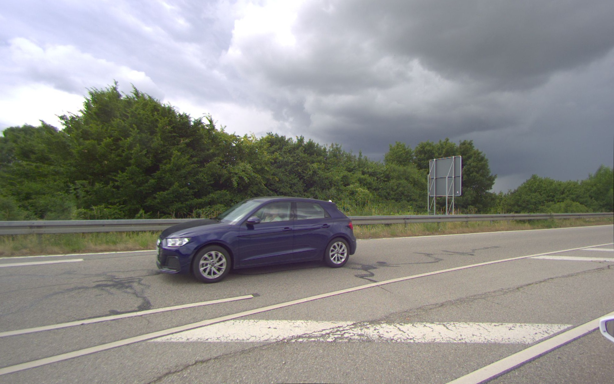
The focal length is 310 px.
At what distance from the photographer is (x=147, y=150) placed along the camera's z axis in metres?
14.4

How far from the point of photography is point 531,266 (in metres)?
6.83

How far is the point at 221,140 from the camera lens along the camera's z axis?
2055 centimetres

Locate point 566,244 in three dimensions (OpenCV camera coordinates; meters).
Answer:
(8.36, 1.57, 10.24)

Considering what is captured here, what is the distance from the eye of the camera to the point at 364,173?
24.9 m

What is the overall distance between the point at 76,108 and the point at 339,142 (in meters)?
19.9

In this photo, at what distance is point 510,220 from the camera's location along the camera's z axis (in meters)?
17.3

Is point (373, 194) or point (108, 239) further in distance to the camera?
point (373, 194)

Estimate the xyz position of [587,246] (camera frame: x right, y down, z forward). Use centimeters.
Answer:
(875, 157, 992)

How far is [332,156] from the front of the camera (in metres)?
29.1

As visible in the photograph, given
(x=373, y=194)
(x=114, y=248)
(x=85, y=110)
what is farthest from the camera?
(x=373, y=194)

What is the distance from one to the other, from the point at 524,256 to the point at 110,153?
15.1m

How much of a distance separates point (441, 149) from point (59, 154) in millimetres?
30613

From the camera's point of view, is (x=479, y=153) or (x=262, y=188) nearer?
(x=262, y=188)

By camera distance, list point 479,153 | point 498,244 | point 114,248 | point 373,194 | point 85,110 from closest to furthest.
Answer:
point 114,248 → point 498,244 → point 85,110 → point 373,194 → point 479,153

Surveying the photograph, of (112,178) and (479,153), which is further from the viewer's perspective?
(479,153)

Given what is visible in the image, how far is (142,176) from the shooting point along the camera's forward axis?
13.6 m

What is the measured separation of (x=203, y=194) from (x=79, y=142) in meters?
5.59

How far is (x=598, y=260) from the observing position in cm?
774

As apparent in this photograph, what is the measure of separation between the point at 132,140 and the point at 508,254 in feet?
49.3

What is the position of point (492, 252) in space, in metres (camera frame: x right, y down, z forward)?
(4.92, 1.49, 8.48)

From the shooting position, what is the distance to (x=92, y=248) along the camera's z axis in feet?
25.1

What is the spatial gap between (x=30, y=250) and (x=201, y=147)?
11.7 metres
